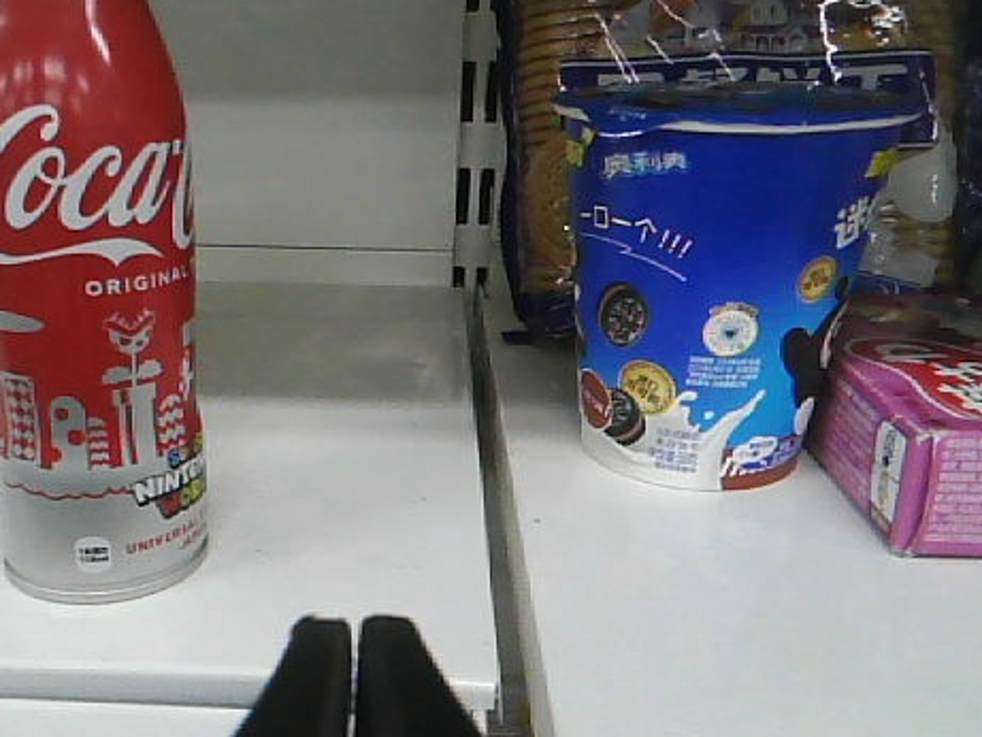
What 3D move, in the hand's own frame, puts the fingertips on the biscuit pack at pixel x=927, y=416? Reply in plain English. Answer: Move the gripper 0.148 m right, 0.023 m down and 0.151 m forward.
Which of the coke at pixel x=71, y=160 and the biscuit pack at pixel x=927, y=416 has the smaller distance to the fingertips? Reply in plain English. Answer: The coke is the nearer one.
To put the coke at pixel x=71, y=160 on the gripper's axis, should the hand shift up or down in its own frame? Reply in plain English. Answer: For pointing at the coke at pixel x=71, y=160, the required vertical shift in the end effector's frame is up.
